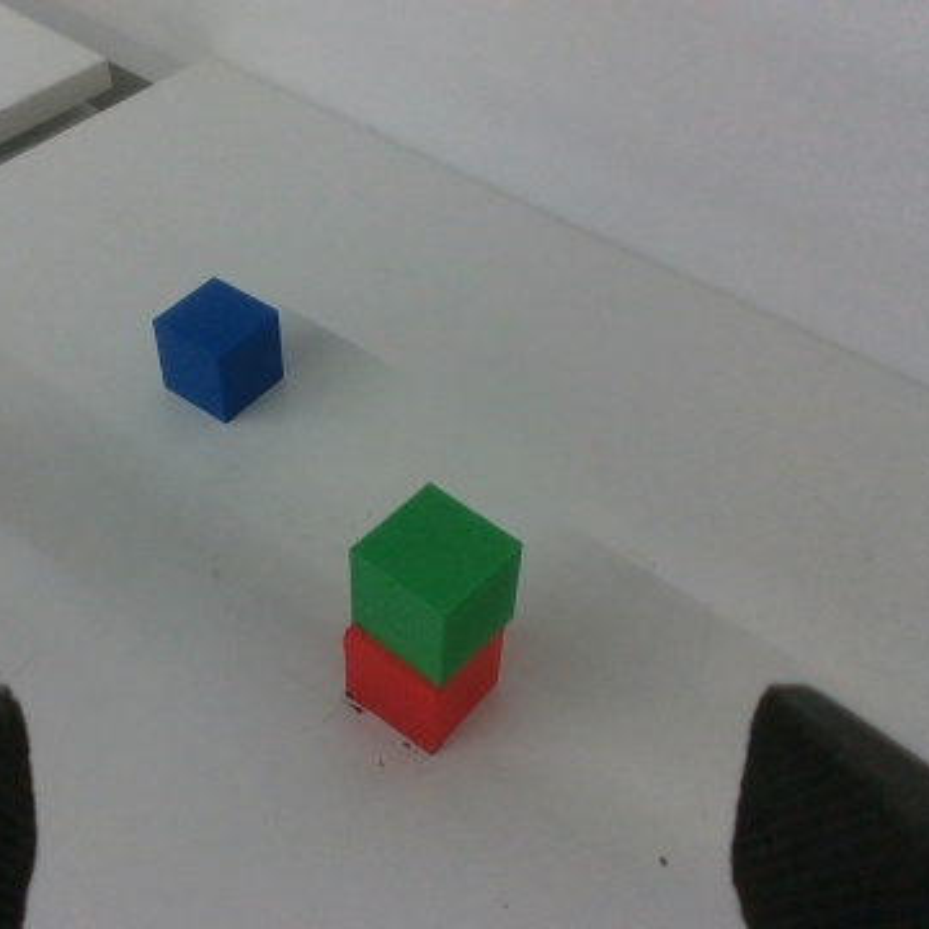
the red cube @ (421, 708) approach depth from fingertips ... 13in
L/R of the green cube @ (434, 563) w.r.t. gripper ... right
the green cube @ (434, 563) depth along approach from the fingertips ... 12in
